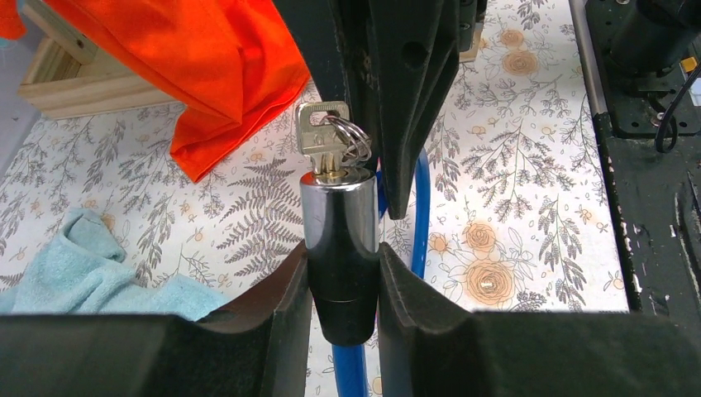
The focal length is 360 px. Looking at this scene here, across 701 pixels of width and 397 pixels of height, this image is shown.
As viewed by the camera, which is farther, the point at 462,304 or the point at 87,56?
the point at 87,56

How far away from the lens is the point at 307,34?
11.3 centimetres

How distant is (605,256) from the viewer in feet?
1.00

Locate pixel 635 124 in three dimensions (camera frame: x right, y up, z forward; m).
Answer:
(0.276, 0.076, 0.343)

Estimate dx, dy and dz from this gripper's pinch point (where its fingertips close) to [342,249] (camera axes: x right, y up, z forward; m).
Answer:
(-0.001, 0.004, -0.039)

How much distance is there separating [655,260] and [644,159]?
0.10m

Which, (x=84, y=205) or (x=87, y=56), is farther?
(x=87, y=56)

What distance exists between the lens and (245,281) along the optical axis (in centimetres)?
34.4

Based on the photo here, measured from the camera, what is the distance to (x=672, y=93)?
350 millimetres

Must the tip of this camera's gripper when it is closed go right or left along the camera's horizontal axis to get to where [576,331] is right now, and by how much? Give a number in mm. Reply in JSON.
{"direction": "right", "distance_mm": 23}

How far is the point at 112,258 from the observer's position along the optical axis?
360mm

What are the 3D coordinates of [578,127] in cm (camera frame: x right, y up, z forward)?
(23.1, 7.6, 36.1)

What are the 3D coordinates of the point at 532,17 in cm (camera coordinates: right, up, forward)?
(22.2, 22.7, 43.3)

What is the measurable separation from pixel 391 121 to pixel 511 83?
33.0cm

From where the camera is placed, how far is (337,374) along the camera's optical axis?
134mm

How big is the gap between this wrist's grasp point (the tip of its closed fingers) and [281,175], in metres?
0.26

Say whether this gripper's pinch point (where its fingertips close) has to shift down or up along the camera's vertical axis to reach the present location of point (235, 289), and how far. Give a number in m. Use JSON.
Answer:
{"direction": "down", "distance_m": 0.065}

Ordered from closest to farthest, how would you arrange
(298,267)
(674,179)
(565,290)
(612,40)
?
(298,267) < (565,290) < (674,179) < (612,40)

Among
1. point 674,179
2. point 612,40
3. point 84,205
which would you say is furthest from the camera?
point 84,205

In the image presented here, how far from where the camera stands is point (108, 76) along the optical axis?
429mm

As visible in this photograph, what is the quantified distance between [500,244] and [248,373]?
0.31 m

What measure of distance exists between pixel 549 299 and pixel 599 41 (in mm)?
295

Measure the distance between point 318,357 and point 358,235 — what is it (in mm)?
233

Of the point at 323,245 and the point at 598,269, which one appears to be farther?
the point at 598,269

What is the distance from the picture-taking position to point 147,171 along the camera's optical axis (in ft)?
1.39

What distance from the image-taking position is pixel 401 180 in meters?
0.15

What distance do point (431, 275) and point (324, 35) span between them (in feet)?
0.83
